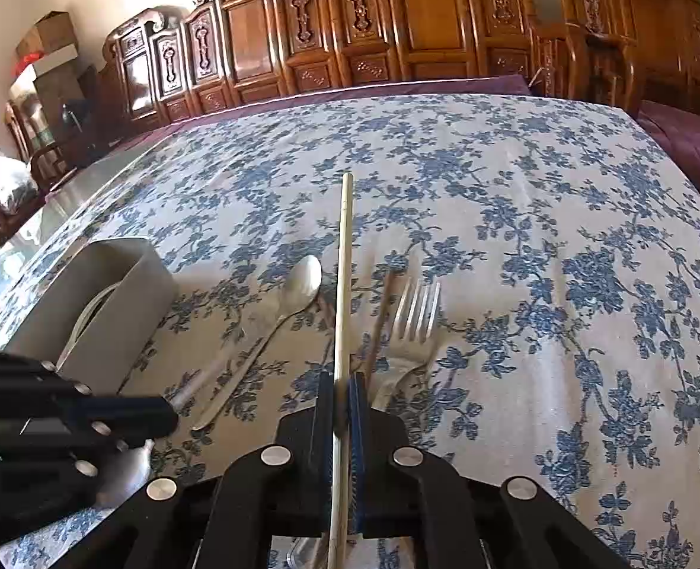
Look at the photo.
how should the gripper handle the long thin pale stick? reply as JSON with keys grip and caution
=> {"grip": "pinch lightly but firmly around the shaft", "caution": "avoid squeezing or bending it hard, it could snap"}
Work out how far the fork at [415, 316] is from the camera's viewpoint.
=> 227 mm
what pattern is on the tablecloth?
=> blue flowers and leaves
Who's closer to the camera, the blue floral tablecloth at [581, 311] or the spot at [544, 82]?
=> The blue floral tablecloth at [581, 311]
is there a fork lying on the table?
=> Yes, there's a fork on the table.
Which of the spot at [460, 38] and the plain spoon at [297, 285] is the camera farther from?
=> The spot at [460, 38]
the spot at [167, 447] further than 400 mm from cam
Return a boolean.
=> False
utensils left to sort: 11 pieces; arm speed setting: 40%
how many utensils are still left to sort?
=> There are 11 pieces left to sort.
